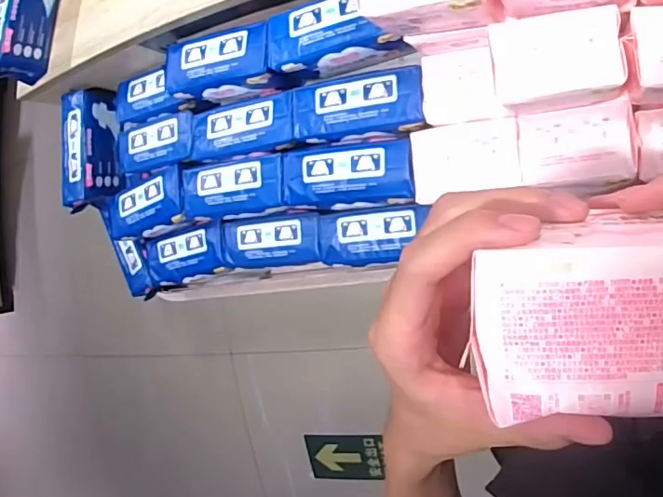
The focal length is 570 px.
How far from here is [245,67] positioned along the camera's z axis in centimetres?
56.7

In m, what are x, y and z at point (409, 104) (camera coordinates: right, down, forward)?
(0.070, -0.136, 0.534)

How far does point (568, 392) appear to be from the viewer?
0.555 feet

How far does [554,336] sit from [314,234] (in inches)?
19.11

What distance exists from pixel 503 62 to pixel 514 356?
0.302 m

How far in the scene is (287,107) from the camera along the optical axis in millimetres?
599

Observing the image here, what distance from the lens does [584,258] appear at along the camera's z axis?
16.4 centimetres

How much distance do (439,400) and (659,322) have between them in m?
0.094

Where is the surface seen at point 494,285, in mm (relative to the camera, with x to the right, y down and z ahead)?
(52, 12, 176)

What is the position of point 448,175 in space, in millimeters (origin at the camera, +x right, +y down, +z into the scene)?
(107, -67, 519)

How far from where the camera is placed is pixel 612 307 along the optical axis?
16.2 cm

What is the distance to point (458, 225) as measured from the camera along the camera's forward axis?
0.583 ft

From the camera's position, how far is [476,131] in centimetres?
50.4

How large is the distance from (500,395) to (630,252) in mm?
65

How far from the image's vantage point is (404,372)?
0.213 meters

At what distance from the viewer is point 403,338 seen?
0.205m
